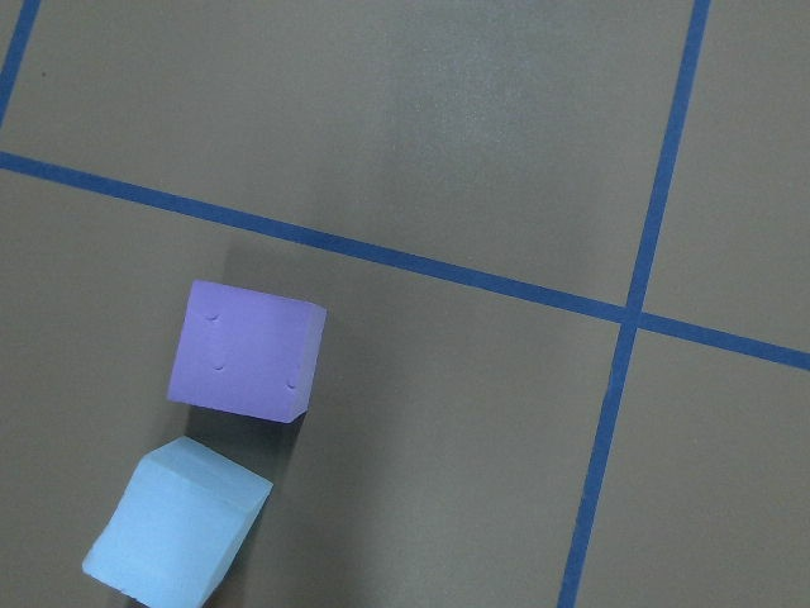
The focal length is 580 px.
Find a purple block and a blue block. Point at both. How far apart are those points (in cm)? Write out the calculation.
Purple block: pixel (247, 367), depth ~ 28.6 cm
Blue block: pixel (177, 525), depth ~ 27.6 cm
Difference in the image plane ~ 7.9 cm
Depth difference = 28.6 - 27.6 = 1.0 cm
Straight-line distance = sqrt(difference in the image plane**2 + depth difference**2) = sqrt(7.9**2 + 1.0**2) = 8.0 cm
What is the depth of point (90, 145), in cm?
35.2
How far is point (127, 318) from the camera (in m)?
0.346
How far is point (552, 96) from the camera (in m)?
0.361
